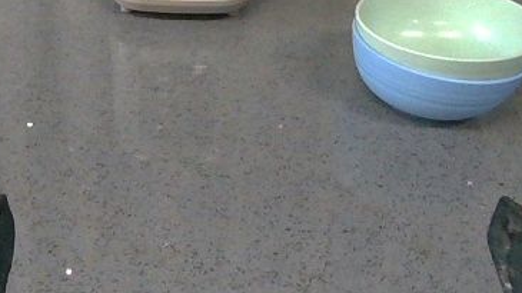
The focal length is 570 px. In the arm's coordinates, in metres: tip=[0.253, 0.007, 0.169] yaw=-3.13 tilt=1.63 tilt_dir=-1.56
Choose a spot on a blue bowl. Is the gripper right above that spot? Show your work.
Blue bowl: at (424, 95)
Spot straight below the gripper: below the image
Gap right in the image ≈ 0.165 m
Gap up in the image ≈ 0.289 m
Image right, in the arm's axes = (cos(yaw), sin(yaw)) = (cos(-3.13), sin(-3.13)) = (-1.000, -0.012)
Image up, in the arm's axes = (-sin(yaw), cos(yaw)) = (0.012, -1.000)
Move = gap right × image right + gap up × image up = 0.165 × (-1.000, -0.012) + 0.289 × (0.012, -1.000) = (-0.162, -0.291) m
Goal = tip + move = (0.253, 0.007) + (-0.162, -0.291) = (0.091, -0.284) m
Distance to move = √((-0.162)² + (-0.291)²) = 0.333 m
Lined up (within 0.02 m)? 0.333 ≥ 0.02, so no
